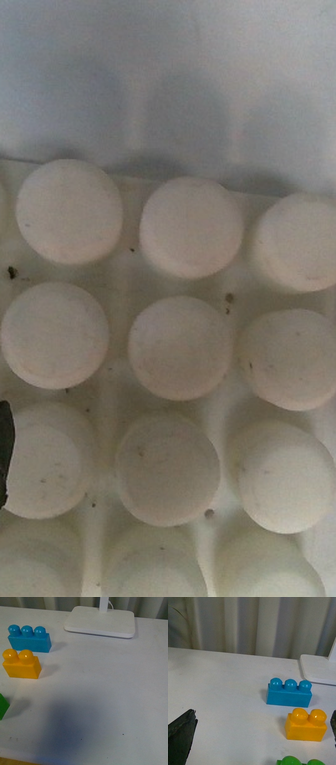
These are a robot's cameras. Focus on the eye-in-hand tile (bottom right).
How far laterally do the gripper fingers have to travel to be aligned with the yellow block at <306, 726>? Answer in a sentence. Centering the tool tip on the yellow block at <306, 726> calls for a sideways translation of 95 mm to the right.
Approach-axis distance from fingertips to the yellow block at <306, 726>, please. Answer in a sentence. The yellow block at <306, 726> lies ahead of the gripper tips, along the gripper axis, by 132 mm.
